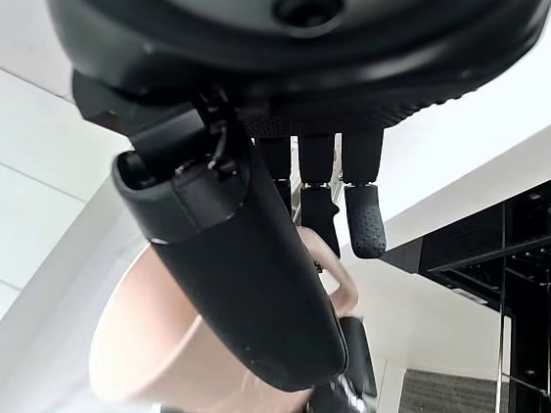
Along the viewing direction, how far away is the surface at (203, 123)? about 56mm
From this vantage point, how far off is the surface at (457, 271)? about 393mm
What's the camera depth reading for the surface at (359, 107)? about 60mm
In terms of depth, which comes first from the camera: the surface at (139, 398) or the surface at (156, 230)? the surface at (156, 230)
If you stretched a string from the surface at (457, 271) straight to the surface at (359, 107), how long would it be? about 416mm
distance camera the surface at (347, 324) about 154mm
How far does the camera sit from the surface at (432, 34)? about 45mm
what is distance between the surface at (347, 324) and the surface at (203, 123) about 135mm
